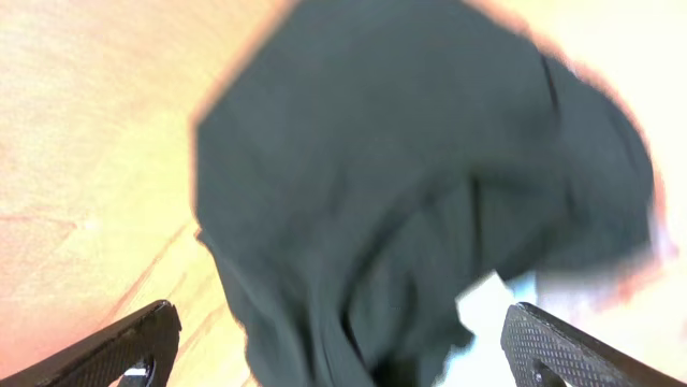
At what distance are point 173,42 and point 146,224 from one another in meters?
0.276

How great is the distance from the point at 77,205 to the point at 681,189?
0.586 meters

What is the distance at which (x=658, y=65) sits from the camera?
0.835 ft

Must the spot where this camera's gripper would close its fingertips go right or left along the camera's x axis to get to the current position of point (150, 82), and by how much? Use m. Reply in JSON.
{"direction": "left", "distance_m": 0.203}

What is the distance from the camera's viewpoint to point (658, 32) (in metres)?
0.259

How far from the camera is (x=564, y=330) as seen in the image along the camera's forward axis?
0.239 feet

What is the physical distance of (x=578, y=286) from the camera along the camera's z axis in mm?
249

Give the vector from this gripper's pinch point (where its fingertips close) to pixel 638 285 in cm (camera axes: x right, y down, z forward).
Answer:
(20.0, 2.8, 13.7)

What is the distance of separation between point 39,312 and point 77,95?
373 mm

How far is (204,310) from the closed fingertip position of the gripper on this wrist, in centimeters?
44.3

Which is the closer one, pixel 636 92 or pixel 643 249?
pixel 643 249

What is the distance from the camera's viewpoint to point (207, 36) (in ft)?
1.212

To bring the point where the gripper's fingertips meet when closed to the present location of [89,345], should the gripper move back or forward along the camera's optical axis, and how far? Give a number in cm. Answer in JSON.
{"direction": "back", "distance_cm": 2.9}

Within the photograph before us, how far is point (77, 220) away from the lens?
1.444 ft

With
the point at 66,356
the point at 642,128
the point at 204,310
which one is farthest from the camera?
the point at 204,310

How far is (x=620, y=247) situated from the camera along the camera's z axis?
9.23 inches

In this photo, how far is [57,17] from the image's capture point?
292 millimetres

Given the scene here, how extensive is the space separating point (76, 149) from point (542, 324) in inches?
17.90

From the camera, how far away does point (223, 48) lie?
1.272 feet

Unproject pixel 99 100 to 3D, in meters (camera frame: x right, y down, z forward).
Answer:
(-0.248, -0.094, 0.355)

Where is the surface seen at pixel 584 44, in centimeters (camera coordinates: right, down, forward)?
(20.2, -12.2, 28.6)

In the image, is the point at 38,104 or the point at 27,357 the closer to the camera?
the point at 38,104

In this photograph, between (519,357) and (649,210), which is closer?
(519,357)

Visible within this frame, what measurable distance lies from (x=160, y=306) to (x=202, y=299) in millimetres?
440

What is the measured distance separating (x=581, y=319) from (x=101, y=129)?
1.568ft

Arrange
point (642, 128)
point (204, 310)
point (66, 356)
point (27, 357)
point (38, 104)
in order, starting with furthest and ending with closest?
point (27, 357) > point (204, 310) > point (38, 104) > point (642, 128) > point (66, 356)

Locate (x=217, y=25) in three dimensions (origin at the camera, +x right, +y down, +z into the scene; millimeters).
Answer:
(-130, -177, 367)
